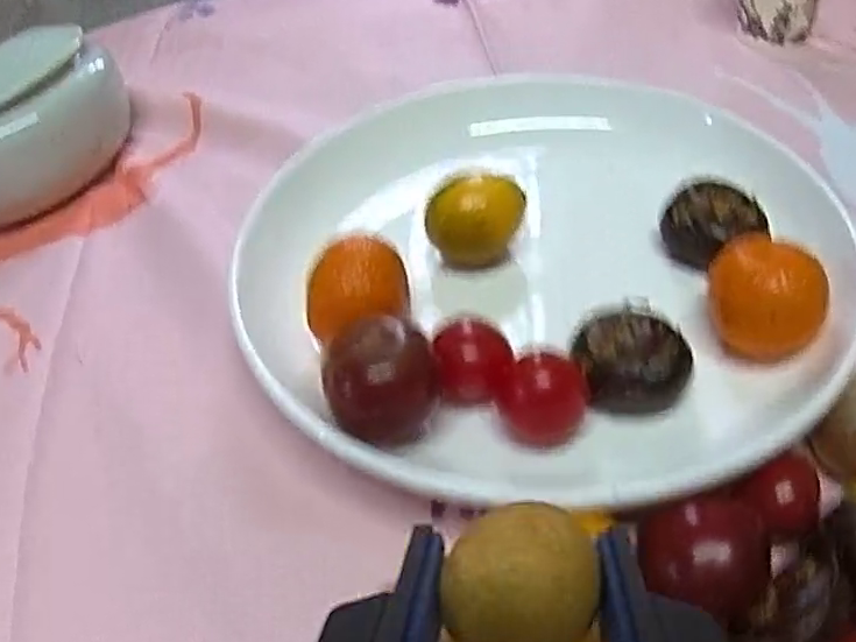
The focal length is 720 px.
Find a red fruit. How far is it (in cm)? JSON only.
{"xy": [545, 387], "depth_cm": 22.2}
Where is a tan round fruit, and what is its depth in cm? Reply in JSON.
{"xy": [518, 581], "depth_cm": 10.4}
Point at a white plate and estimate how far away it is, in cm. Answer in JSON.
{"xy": [596, 156], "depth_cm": 35.1}
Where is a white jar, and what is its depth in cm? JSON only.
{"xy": [34, 119], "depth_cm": 31.3}
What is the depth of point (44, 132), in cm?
32.0
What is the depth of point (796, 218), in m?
0.301
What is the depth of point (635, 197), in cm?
33.2
